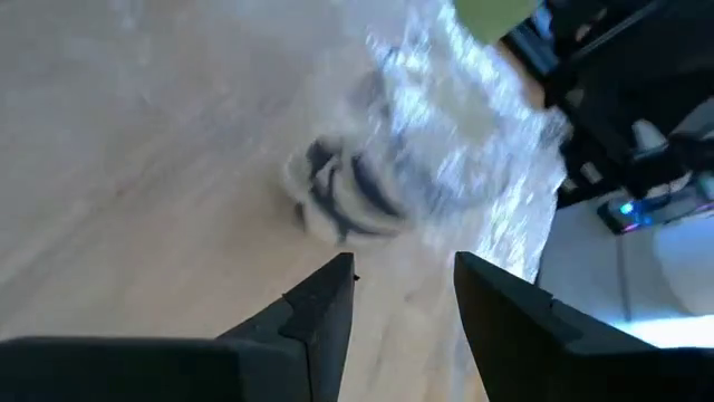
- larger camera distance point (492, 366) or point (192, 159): Point (192, 159).
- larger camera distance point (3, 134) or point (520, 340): Point (3, 134).
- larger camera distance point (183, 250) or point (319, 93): Point (319, 93).
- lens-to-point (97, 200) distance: 0.171 metres.
